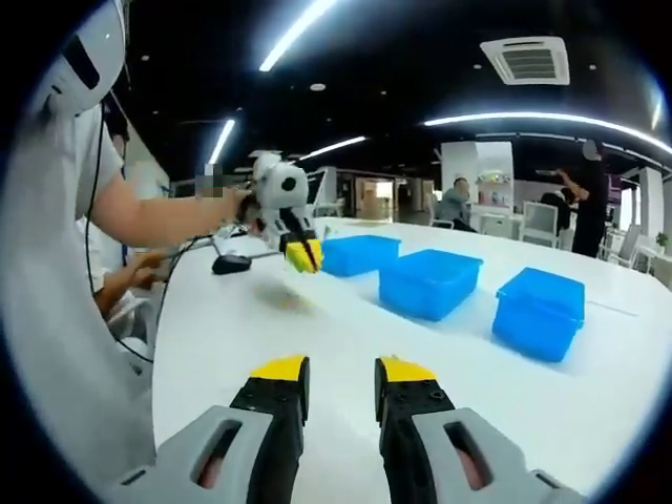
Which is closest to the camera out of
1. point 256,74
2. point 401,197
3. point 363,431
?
point 363,431

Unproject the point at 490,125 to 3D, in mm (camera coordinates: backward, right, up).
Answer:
(-3122, 2978, 2554)

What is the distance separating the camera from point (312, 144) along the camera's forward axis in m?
4.549

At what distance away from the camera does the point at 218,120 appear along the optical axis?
3.139 meters

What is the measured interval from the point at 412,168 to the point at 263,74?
3.466 metres

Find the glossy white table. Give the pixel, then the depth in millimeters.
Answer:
[316, 336], 241 millimeters

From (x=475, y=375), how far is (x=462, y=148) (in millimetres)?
5201

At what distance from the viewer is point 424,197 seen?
4332 millimetres

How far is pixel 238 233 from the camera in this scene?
1001 mm

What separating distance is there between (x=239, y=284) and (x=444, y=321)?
36.2 centimetres

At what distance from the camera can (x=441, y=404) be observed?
0.200ft

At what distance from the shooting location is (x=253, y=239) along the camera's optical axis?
0.832m

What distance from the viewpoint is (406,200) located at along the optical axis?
4420 mm

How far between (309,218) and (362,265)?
0.532 feet

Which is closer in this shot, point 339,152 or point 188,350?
point 188,350

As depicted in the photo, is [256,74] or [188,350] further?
[256,74]

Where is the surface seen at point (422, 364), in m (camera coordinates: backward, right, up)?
(-0.185, 0.078, -0.108)

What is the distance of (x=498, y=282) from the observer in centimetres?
36.0
